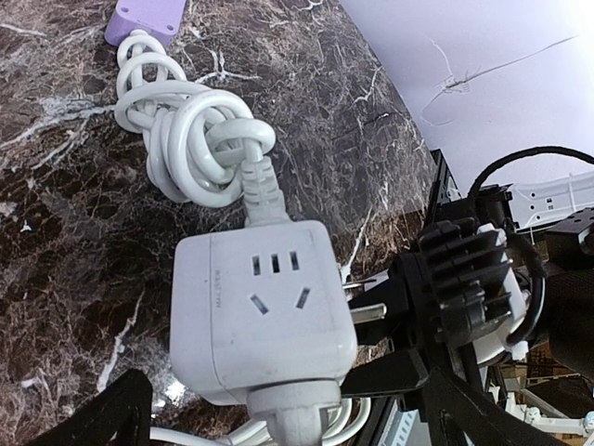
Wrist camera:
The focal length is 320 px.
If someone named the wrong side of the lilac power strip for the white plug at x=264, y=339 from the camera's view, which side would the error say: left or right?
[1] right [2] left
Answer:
2
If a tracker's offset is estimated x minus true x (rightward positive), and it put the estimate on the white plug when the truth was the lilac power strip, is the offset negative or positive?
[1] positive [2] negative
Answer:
1
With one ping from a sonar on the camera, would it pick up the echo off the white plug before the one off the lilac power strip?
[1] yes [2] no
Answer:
1
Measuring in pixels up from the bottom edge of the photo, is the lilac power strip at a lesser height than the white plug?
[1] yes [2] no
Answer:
2
